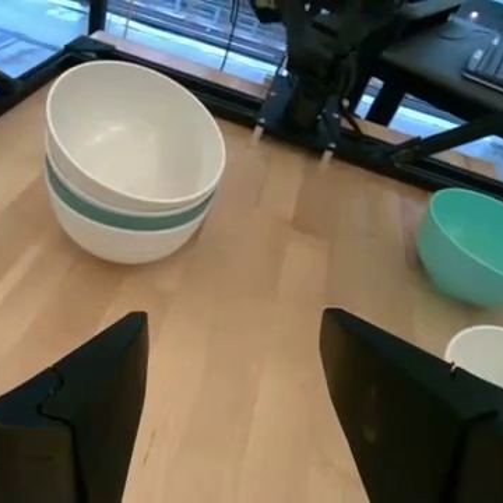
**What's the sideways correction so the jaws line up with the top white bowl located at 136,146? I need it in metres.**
I'd say 0.058 m left.

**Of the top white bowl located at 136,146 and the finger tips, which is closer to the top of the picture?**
The top white bowl located at 136,146 is closer to the top edge than the finger tips.

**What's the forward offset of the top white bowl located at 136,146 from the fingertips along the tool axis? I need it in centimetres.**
About 33.4 cm along the axis.

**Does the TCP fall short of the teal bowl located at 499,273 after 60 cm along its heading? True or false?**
false

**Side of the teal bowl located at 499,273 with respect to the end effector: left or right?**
right

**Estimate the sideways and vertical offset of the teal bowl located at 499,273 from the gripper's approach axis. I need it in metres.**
You'd move 0.284 m right and 0.104 m down.

